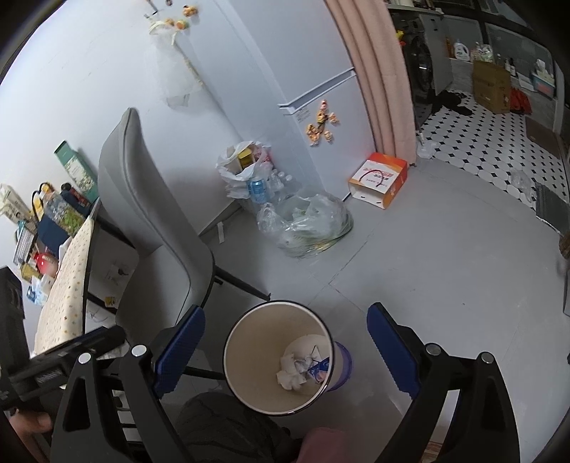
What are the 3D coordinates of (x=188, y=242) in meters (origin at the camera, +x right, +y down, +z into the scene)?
(-0.250, -0.004, 0.529)

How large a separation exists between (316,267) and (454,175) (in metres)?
0.909

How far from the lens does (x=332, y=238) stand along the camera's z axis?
896mm

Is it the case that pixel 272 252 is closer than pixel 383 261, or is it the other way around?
pixel 383 261

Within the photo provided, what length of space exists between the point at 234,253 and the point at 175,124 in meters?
0.778

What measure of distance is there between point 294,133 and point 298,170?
9.35 inches

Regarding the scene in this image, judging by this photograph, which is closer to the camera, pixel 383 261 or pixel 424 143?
pixel 383 261

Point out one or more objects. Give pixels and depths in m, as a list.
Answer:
- tissue (290, 370): 0.535 m

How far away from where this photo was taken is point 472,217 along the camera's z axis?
721 millimetres

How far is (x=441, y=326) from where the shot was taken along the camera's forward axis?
0.586 m

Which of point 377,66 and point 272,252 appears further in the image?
point 272,252

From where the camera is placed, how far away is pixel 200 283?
572mm

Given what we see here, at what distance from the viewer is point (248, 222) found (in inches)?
50.92

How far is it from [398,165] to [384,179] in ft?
0.443

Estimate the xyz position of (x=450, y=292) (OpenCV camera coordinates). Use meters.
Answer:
(0.615, 0.180, 0.631)

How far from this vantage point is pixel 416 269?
744mm

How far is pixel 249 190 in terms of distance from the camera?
3.141 ft

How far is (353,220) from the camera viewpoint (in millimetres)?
987
